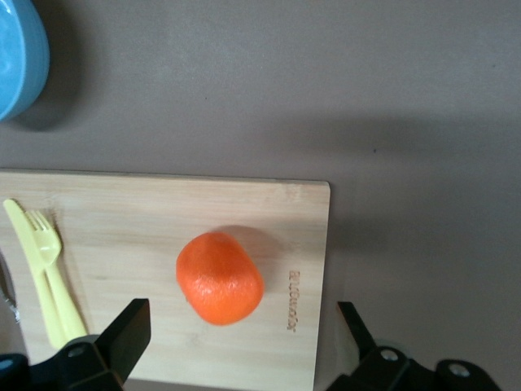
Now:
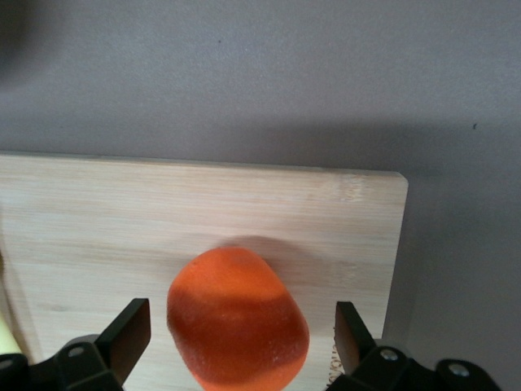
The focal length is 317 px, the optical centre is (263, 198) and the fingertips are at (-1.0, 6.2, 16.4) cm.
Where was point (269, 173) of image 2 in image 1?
[240, 183]
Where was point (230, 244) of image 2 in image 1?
[216, 231]
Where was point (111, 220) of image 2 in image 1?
[137, 216]
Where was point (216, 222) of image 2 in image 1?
[206, 217]
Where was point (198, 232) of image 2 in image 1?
[195, 223]
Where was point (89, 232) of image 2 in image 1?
[122, 225]
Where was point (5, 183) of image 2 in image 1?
[66, 193]
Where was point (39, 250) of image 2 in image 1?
[88, 237]
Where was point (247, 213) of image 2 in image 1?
[227, 210]
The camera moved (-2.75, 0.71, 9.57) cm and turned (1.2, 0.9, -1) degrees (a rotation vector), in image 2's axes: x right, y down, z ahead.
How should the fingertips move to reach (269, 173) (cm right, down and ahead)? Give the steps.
In image 1: (240, 183)
Lens distortion: small
With the camera's turn undone = (240, 183) rotated by (-1.2, -0.9, 1) degrees = (235, 189)
Parallax in x = 235 - 269 = -34 px
Pixels from centre = 235 - 263 = -28 px
Depth = (focal length * move right - pixels from centre * move ahead) / parallax = (317 * (-2.75) - (-28) * 9.57) / (-34) = (-871.75 - (-267.96)) / (-34) = -603.79 / (-34) = 17.8 cm
Right of the camera = (x - centre x) * depth / focal length = (269 - 263) * 17.8 / 317 = 0.3 cm
Down from the camera = (y - centre y) * depth / focal length = (173 - 198) * 17.8 / 317 = -1.4 cm
From the fingertips = (right, down, depth) - fingertips = (0.3, -1.4, 17.8) - (-1.0, 6.2, 16.4) = (1.3, -7.6, 1.4) cm
Between the fingers? no
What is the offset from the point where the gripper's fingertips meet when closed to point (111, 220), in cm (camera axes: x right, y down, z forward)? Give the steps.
In image 1: (137, 216)
Lens distortion: small
With the camera's turn undone = (137, 216) rotated by (-1.2, -0.9, 1) degrees = (131, 221)
Parallax in x = 131 - 111 = 20 px
Pixels from centre = 131 - 263 = -132 px
Depth = (focal length * move right - pixels from centre * move ahead) / parallax = (317 * (-2.75) - (-132) * 9.57) / 20 = (-871.75 - (-1263.24)) / 20 = 391.49 / 20 = 19.6 cm
Right of the camera = (x - centre x) * depth / focal length = (111 - 263) * 19.6 / 317 = -9.4 cm
Down from the camera = (y - centre y) * depth / focal length = (220 - 198) * 19.6 / 317 = 1.4 cm
From the fingertips = (right, down, depth) - fingertips = (-9.4, 1.4, 19.6) - (-1.0, 6.2, 16.4) = (-8.4, -4.8, 3.2) cm
Between the fingers? no
